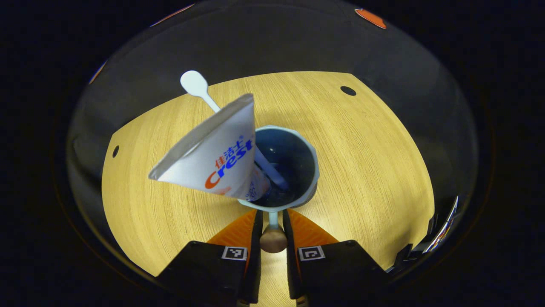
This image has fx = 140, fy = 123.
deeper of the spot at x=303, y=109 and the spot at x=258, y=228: the spot at x=303, y=109
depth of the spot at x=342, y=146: 27 centimetres
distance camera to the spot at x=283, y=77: 37 centimetres
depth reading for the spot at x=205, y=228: 20 centimetres
